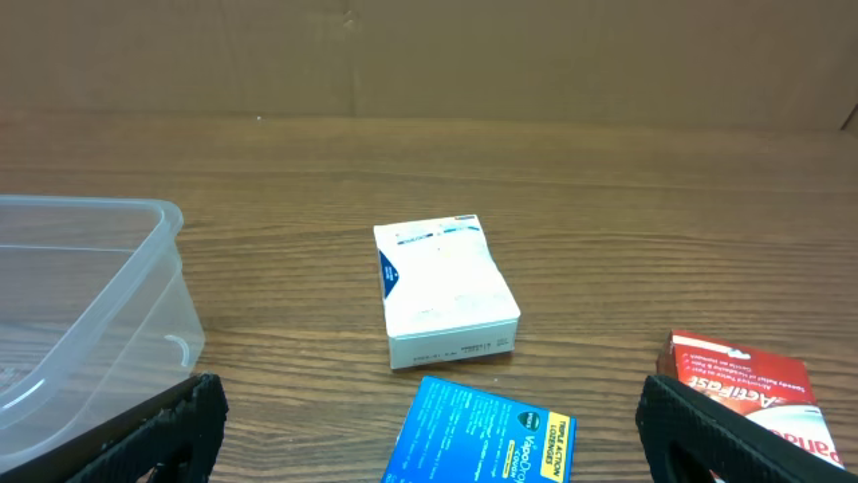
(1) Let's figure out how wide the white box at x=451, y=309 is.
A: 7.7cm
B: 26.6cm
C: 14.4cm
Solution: A: 7.7cm
